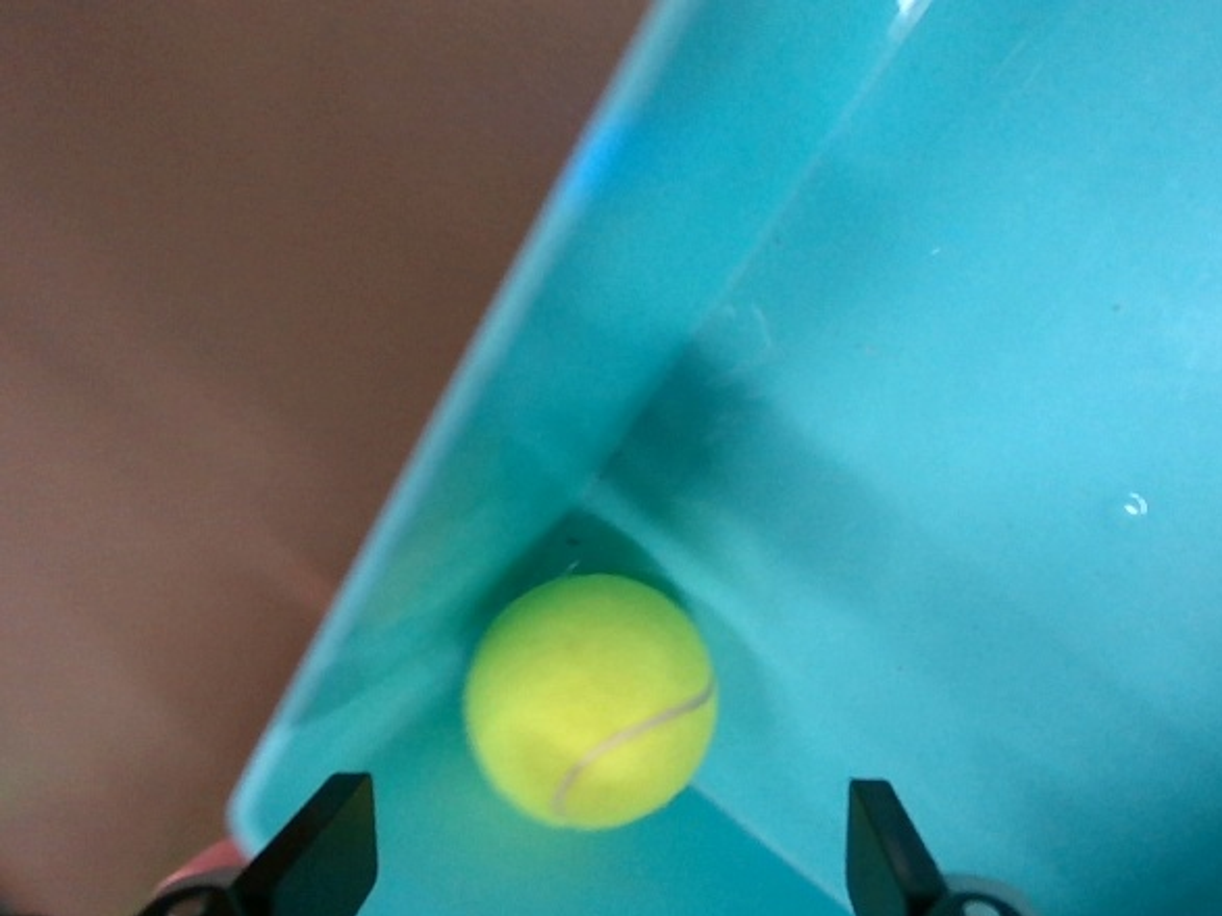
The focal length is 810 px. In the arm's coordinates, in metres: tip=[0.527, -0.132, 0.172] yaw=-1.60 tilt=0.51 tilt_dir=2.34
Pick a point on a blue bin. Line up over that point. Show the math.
Blue bin: pixel (900, 342)
Going straight down, the gripper lands at: (756, 546)
Error right in the image: about 0.035 m
Error up in the image: about 0.066 m
Image right, in the arm's axes = (cos(yaw), sin(yaw)) = (cos(-1.60), sin(-1.60)) = (-0.029, -1.000)
Image up, in the arm's axes = (-sin(yaw), cos(yaw)) = (1.000, -0.029)
Move = error right * image right + error up * image up = 0.035 * (-0.029, -1.000) + 0.066 * (1.000, -0.029) = (0.065, -0.037) m
New position = tip + move = (0.527, -0.132) + (0.065, -0.037) = (0.592, -0.169) m
Length of the move = sqrt(0.065^2 + (-0.037)^2) = 0.075 m
Lined up already (within 0.02 m)? 0.075 >= 0.02, so no
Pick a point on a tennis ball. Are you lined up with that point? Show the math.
Tennis ball: pixel (590, 692)
Going straight down, the gripper lands at: (756, 546)
Error right in the image: about -0.026 m
Error up in the image: about -0.012 m
Image right, in the arm's axes = (cos(yaw), sin(yaw)) = (cos(-1.60), sin(-1.60)) = (-0.029, -1.000)
Image up, in the arm's axes = (-sin(yaw), cos(yaw)) = (1.000, -0.029)
Move = error right * image right + error up * image up = -0.026 * (-0.029, -1.000) + (-0.012) * (1.000, -0.029) = (-0.011, 0.026) m
New position = tip + move = (0.527, -0.132) + (-0.011, 0.026) = (0.516, -0.106) m
Length of the move = sqrt((-0.011)^2 + 0.026^2) = 0.028 m
Lined up (within 0.02 m)? 0.028 >= 0.02, so no
